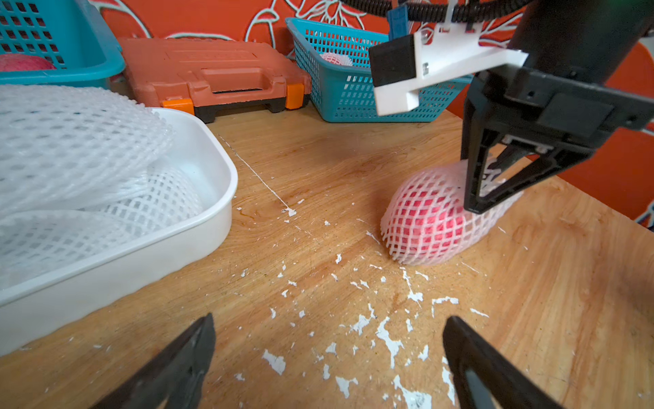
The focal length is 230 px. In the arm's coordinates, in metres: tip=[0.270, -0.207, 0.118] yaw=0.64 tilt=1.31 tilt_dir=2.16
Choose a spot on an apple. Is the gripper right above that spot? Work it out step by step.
Apple: pixel (434, 217)
Spot straight below the gripper: (304, 385)
Offset right in the image ≈ 0.101 m
Offset up in the image ≈ 0.106 m
Image right, in the arm's axes = (cos(yaw), sin(yaw)) = (cos(0.64), sin(0.64)) = (0.802, 0.597)
Image up, in the arm's axes = (-sin(yaw), cos(yaw)) = (-0.597, 0.802)
Move = offset right × image right + offset up × image up = 0.101 × (0.802, 0.597) + 0.106 × (-0.597, 0.802) = (0.018, 0.145) m
New position = tip + move = (0.270, -0.207) + (0.018, 0.145) = (0.288, -0.062) m
Distance to move = √(0.018² + 0.145²) = 0.146 m
Lined up (within 0.02 m)? 0.146 ≥ 0.02, so no
